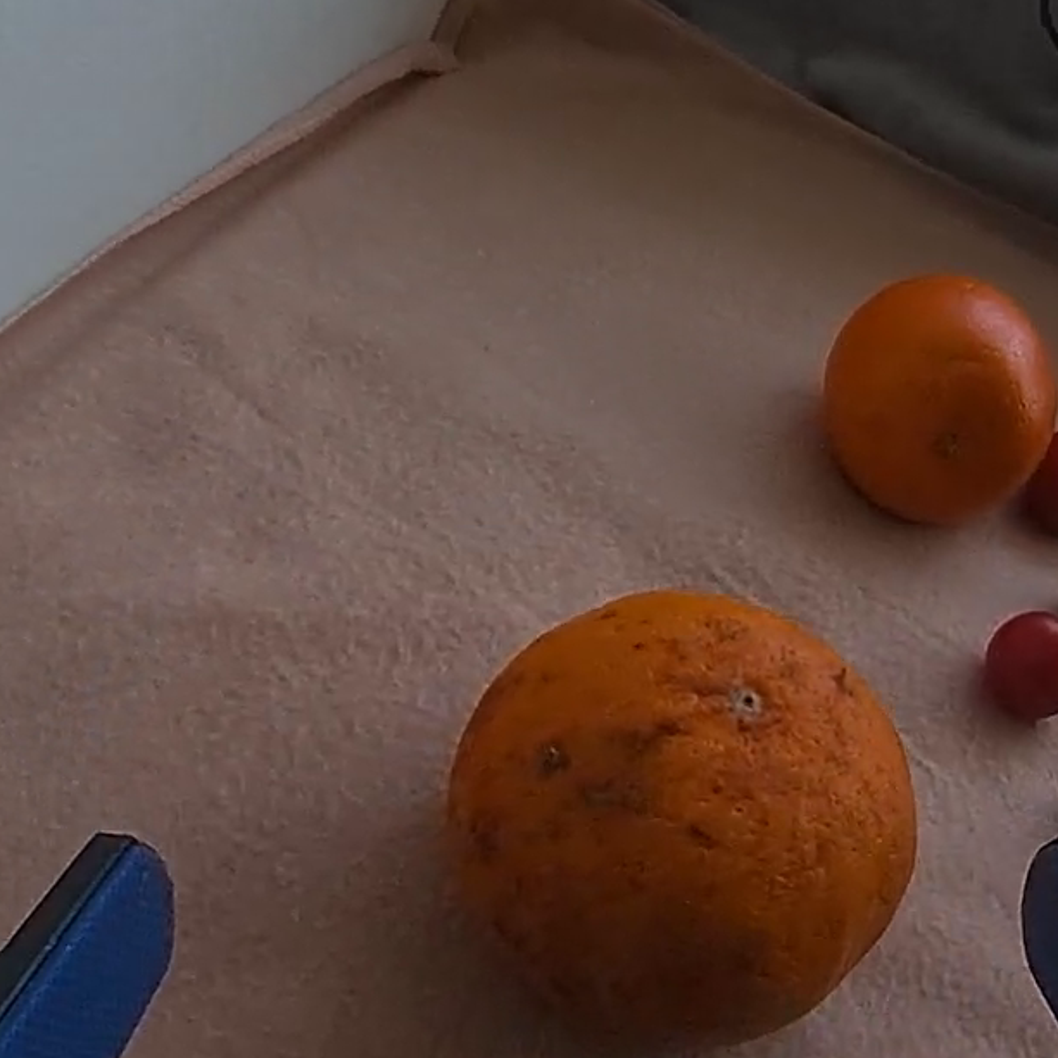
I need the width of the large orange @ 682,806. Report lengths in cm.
approx. 6.6 cm
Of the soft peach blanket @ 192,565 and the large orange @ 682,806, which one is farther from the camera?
the soft peach blanket
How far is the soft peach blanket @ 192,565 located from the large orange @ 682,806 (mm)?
approx. 114 mm
